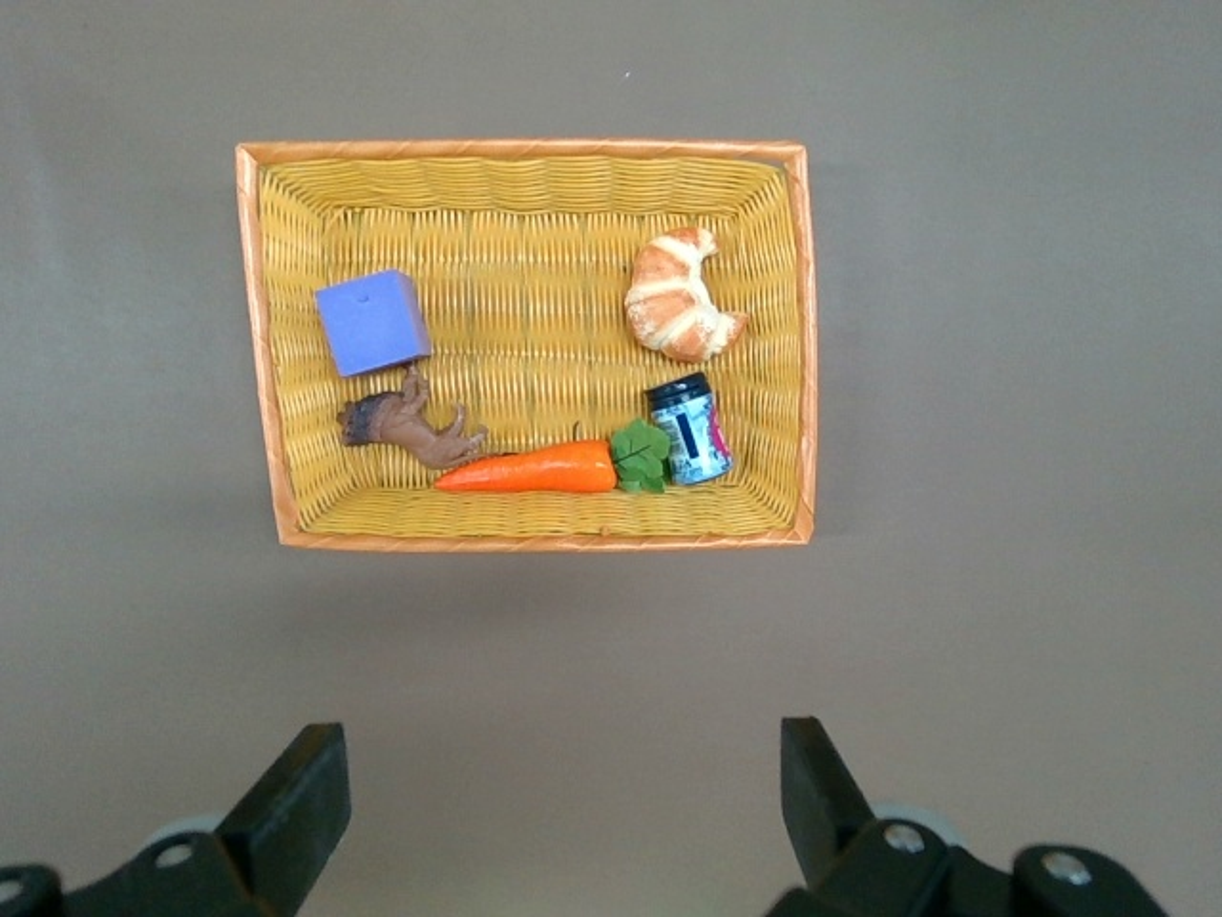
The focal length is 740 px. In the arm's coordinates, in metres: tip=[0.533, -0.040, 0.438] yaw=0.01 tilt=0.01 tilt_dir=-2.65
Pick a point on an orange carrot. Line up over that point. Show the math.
Orange carrot: pixel (579, 467)
Going straight down, the gripper lands at: (602, 476)
Error right in the picture: about -0.017 m
Error up in the picture: about 0.008 m
Picture right, in the arm's axes = (cos(yaw), sin(yaw)) = (cos(0.01), sin(0.01)) = (1.000, 0.010)
Picture up, in the arm's axes = (-sin(yaw), cos(yaw)) = (-0.010, 1.000)
Move = error right * picture right + error up * picture up = -0.017 * (1.000, 0.010) + 0.008 * (-0.010, 1.000) = (-0.017, 0.008) m
Goal = tip + move = (0.533, -0.040) + (-0.017, 0.008) = (0.516, -0.032) m
Length of the move = sqrt((-0.017)^2 + 0.008^2) = 0.019 m
Lined up to begin with (within 0.02 m)? 0.019 < 0.02, so yes
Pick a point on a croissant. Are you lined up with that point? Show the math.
Croissant: pixel (676, 319)
Going straight down, the gripper lands at: (602, 476)
Error right in the picture: about 0.056 m
Error up in the picture: about 0.114 m
Picture right, in the arm's axes = (cos(yaw), sin(yaw)) = (cos(0.01), sin(0.01)) = (1.000, 0.010)
Picture up, in the arm's axes = (-sin(yaw), cos(yaw)) = (-0.010, 1.000)
Move = error right * picture right + error up * picture up = 0.056 * (1.000, 0.010) + 0.114 * (-0.010, 1.000) = (0.055, 0.115) m
Goal = tip + move = (0.533, -0.040) + (0.055, 0.115) = (0.588, 0.075) m
Length of the move = sqrt(0.055^2 + 0.115^2) = 0.127 m
Lined up (within 0.02 m)? 0.127 >= 0.02, so no
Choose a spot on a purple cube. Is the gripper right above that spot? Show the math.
Purple cube: pixel (371, 314)
Going straight down, the gripper lands at: (602, 476)
Error right in the picture: about -0.156 m
Error up in the picture: about 0.121 m
Picture right, in the arm's axes = (cos(yaw), sin(yaw)) = (cos(0.01), sin(0.01)) = (1.000, 0.010)
Picture up, in the arm's axes = (-sin(yaw), cos(yaw)) = (-0.010, 1.000)
Move = error right * picture right + error up * picture up = -0.156 * (1.000, 0.010) + 0.121 * (-0.010, 1.000) = (-0.157, 0.119) m
Goal = tip + move = (0.533, -0.040) + (-0.157, 0.119) = (0.376, 0.079) m
Length of the move = sqrt((-0.157)^2 + 0.119^2) = 0.197 m
Lined up (within 0.02 m)? 0.197 >= 0.02, so no
